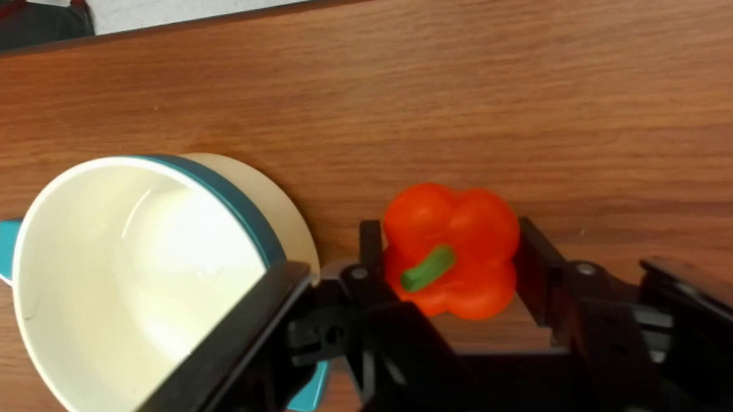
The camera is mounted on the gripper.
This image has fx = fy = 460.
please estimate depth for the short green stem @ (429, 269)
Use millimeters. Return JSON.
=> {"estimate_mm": 143}
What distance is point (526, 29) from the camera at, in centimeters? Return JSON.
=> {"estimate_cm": 19.7}
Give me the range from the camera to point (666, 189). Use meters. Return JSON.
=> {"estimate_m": 0.196}
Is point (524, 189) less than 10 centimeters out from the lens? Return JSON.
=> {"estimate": false}
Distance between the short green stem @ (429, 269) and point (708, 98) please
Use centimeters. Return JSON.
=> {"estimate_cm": 14.3}
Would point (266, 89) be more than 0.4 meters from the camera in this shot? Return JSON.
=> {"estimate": false}
